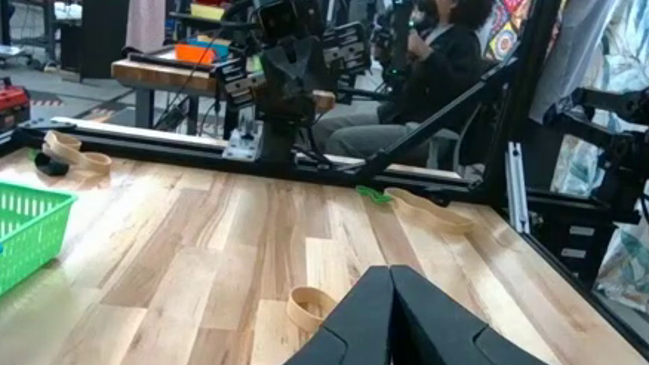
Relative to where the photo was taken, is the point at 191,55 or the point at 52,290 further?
the point at 191,55

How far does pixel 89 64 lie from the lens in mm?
5402

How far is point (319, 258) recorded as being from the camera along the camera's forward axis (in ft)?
1.723

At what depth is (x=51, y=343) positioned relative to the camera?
1.118 feet

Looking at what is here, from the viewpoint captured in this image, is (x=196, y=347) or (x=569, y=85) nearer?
(x=196, y=347)

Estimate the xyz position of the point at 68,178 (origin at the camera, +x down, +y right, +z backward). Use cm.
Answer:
(-0.4, -32.7, -63.1)

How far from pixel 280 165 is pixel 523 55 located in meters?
0.407

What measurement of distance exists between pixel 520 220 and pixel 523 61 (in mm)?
241

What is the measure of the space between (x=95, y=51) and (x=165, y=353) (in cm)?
576.4

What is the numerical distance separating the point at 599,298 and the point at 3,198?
61.5 centimetres

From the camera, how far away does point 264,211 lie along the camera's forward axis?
2.055ft

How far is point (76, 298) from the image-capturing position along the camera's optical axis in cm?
39.4

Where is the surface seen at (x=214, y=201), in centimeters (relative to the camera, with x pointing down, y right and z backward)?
(2.5, -14.3, -63.4)

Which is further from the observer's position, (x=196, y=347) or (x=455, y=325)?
(x=196, y=347)

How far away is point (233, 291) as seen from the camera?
439 mm

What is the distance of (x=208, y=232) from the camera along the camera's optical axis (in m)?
0.545

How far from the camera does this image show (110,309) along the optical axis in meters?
0.387
